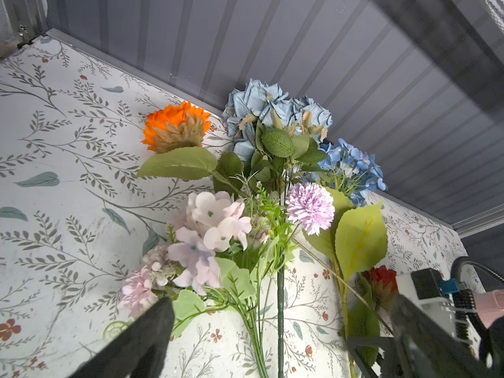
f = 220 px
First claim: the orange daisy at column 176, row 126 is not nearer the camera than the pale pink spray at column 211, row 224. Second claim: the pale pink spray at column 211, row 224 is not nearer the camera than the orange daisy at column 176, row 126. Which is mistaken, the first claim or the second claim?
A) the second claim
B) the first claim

A)

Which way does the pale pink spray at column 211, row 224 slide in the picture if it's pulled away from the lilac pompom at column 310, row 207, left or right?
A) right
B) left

B)

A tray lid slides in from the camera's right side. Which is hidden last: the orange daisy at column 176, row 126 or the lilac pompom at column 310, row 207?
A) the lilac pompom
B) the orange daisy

B)

